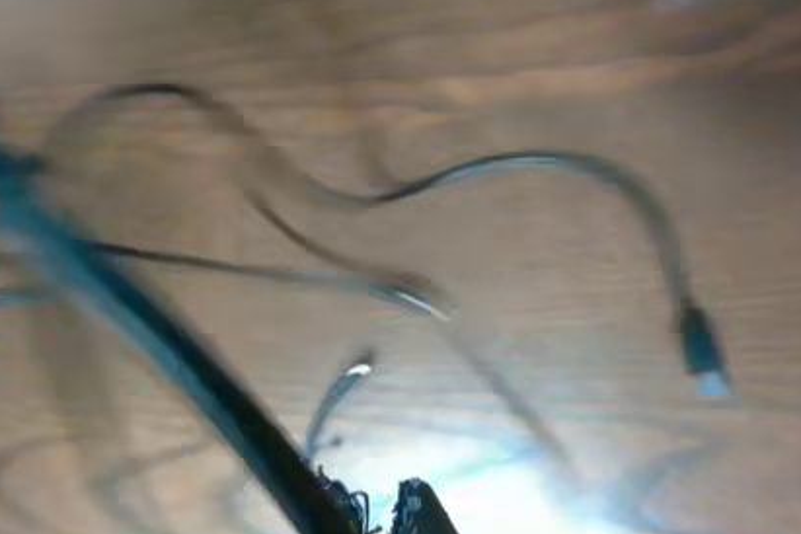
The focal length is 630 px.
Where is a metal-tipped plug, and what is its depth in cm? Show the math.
Position in the image: (700, 342)
Edge pixels: (688, 305), (714, 397)
Size in the image = sqrt((714 - 688)**2 + (397 - 305)**2) = 96 px
Real size ~ 4.6 cm
Distance from the camera = focal length * real size / size in the image = 630 * 4.6 / 96 = 30.2 cm
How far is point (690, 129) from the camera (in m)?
0.309
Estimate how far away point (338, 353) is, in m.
0.372
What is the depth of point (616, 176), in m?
0.321
